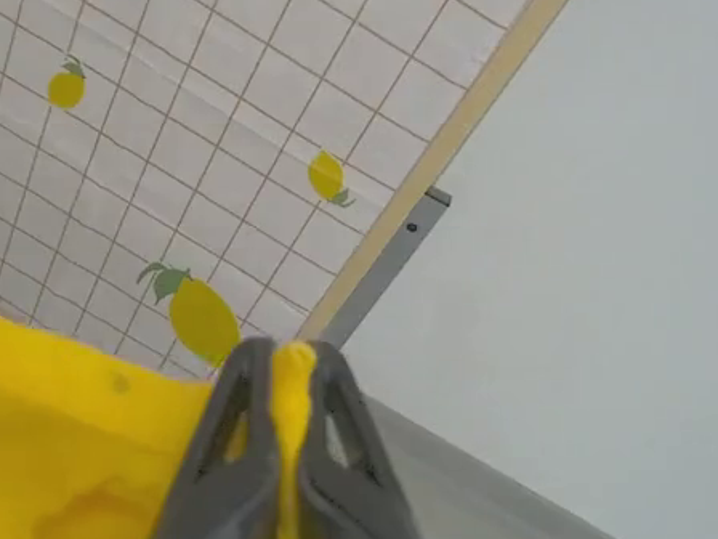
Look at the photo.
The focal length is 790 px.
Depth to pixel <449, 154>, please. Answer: 63.1 cm.
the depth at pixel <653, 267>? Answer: 80.8 cm.
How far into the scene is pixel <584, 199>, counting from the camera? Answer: 78.3 cm.
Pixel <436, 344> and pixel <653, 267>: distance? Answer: 23.8 cm.
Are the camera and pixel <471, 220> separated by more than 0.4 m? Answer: Yep.
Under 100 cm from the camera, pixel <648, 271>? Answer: Yep.
